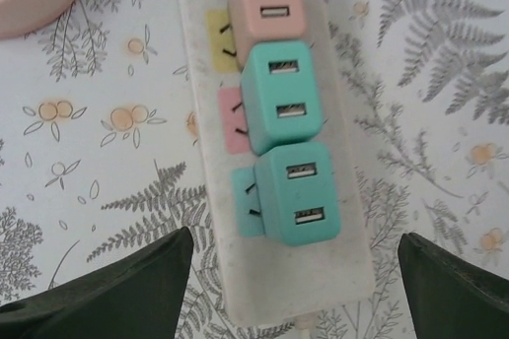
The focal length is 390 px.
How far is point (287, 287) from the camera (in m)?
0.193
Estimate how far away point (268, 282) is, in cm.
19.1
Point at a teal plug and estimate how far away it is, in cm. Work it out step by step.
Location: (278, 84)
Edge pixels: (271, 42), (288, 143)
Apparent span = sqrt((288 - 271)^2 + (143 - 42)^2) = 102 px
Physical span ≈ 4.1 cm
Depth = focal length * physical span / apparent span = 390 * 4.1 / 102 = 15.7 cm
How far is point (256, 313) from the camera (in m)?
0.188
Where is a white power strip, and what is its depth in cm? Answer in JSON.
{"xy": [275, 283], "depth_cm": 19.2}
